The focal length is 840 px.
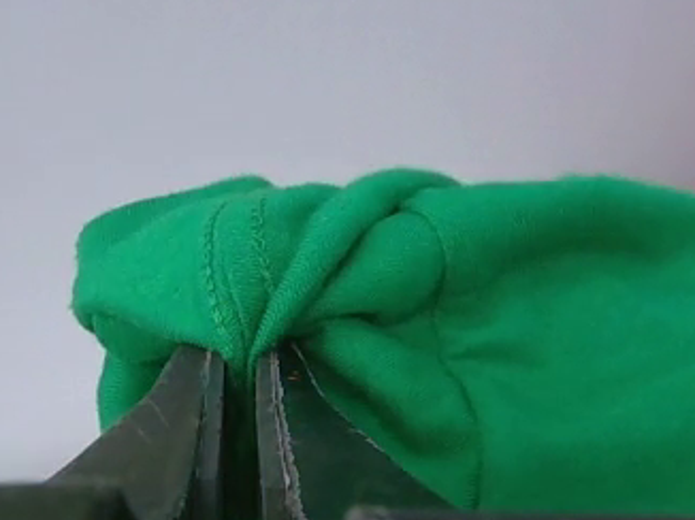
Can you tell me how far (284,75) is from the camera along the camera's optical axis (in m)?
0.468

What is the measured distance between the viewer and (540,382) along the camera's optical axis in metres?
0.151

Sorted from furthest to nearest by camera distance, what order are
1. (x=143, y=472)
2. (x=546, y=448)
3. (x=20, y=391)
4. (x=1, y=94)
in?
(x=20, y=391)
(x=1, y=94)
(x=546, y=448)
(x=143, y=472)

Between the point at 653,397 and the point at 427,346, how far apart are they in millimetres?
44

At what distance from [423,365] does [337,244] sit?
2.7 cm

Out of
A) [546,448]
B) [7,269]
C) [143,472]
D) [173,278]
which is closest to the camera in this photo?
[143,472]

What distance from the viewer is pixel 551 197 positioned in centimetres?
14.7

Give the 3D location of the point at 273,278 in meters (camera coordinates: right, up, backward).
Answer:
(-0.011, -0.003, -0.124)

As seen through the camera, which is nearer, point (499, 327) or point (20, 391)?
point (499, 327)

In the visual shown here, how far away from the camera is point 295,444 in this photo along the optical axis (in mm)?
91

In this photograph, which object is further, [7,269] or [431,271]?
[7,269]

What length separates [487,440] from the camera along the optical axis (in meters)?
0.142

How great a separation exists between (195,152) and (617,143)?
25.7 cm

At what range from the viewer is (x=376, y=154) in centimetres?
51.9

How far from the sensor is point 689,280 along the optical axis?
16.8 cm

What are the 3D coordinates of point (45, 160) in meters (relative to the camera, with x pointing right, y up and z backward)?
(-0.185, 0.061, -0.496)

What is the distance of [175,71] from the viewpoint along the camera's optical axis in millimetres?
460

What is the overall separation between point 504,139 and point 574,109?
4.3cm

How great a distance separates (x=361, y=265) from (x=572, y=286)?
0.046m

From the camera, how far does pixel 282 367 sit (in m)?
0.119

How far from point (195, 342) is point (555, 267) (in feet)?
0.227

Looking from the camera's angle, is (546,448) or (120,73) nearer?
(546,448)

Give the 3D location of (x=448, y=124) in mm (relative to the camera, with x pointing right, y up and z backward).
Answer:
(59, 80, -507)
